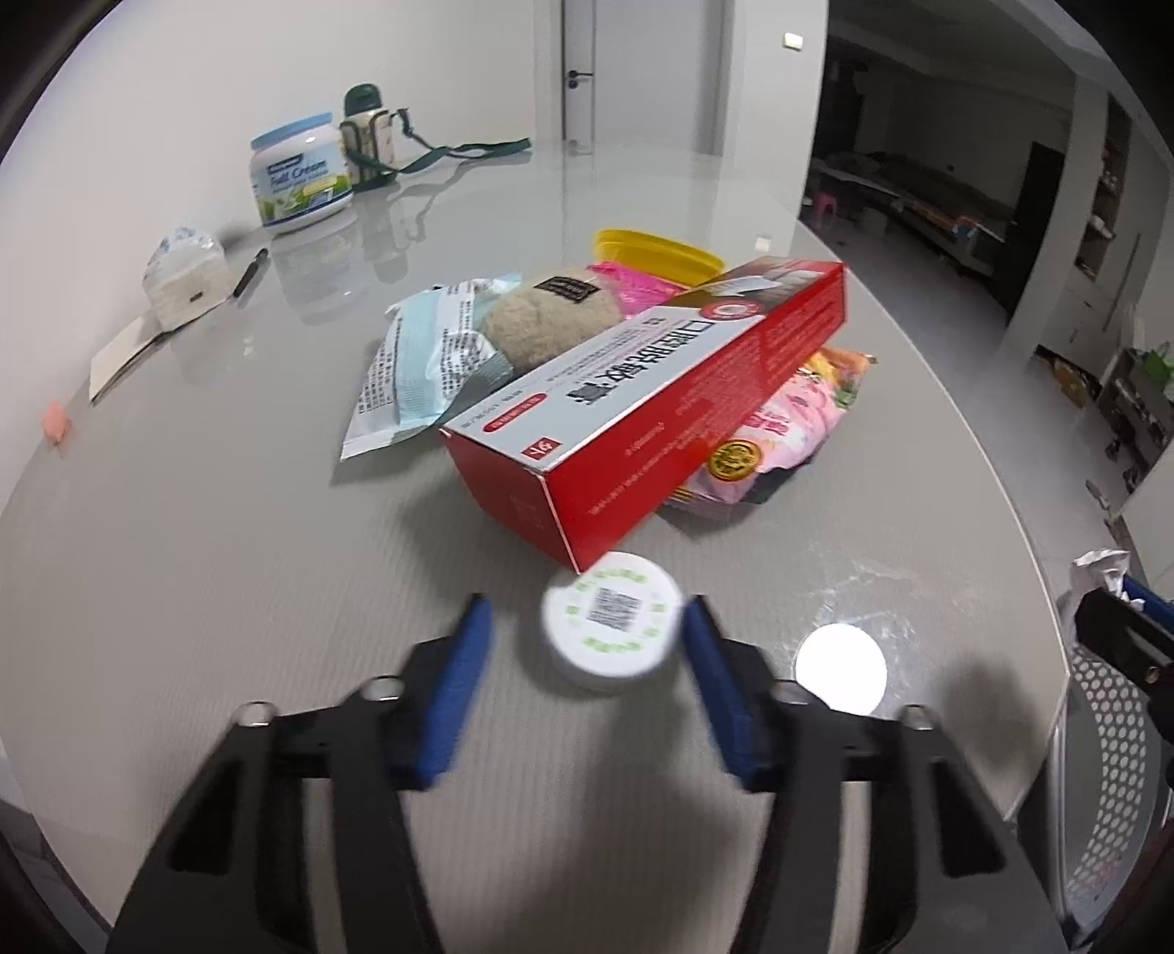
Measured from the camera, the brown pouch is 16 centimeters away.
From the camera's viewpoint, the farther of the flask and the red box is the flask.
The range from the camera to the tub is 39 centimeters.
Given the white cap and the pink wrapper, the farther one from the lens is the pink wrapper.
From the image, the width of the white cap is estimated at 4 centimeters.
